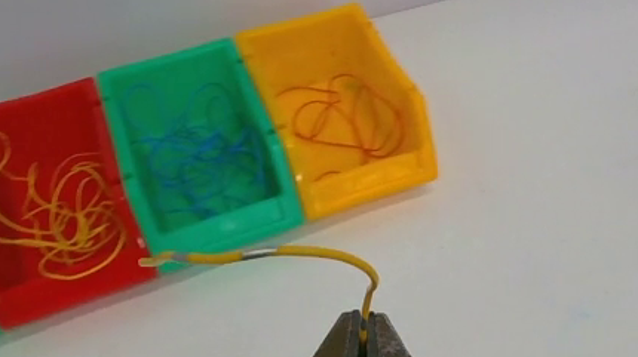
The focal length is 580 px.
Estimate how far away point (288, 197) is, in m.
0.460
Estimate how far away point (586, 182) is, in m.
0.523
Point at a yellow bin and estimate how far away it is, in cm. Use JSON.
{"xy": [352, 122], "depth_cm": 55.0}
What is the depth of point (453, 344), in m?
0.445
